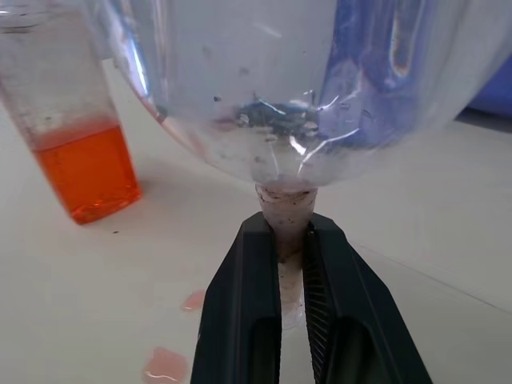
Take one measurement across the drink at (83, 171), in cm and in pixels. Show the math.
True size ≈ 5.6 cm
Edge pixels: (53, 187), (127, 150)
Size in the image = √((127 - 53)² + (187 - 150)²) = 83 px
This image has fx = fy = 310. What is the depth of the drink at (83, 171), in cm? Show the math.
Depth = focal length × true size / size in the image = 310 × 5.6 / 83 = 20.9 cm
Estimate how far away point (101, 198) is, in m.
0.235
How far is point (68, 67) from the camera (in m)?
0.187
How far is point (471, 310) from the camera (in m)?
0.161
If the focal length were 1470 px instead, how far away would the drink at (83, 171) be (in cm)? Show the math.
Depth = focal length × true size / size in the image = 1470 × 5.6 / 83 = 99.2 cm
